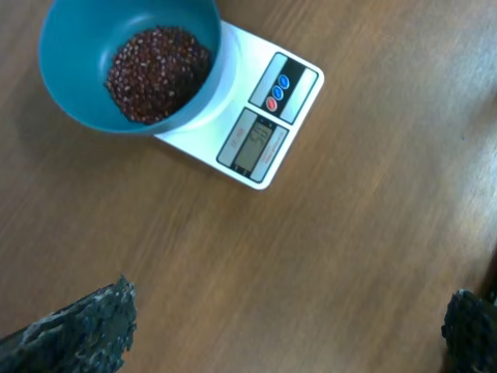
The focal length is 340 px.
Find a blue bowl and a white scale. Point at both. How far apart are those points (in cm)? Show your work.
Blue bowl: pixel (89, 26), depth: about 33.6 cm
White scale: pixel (238, 136), depth: about 36.5 cm
Offset across the image: about 18.1 cm
Depth offset = 36.5 - 33.6 = 2.9 cm
Distance = sqrt(offset across the image^2 + depth offset^2) = sqrt(18.1^2 + 2.9^2) = 18.3 cm
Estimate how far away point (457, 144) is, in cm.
37.6
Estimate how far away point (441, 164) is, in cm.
37.4
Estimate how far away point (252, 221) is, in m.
0.373
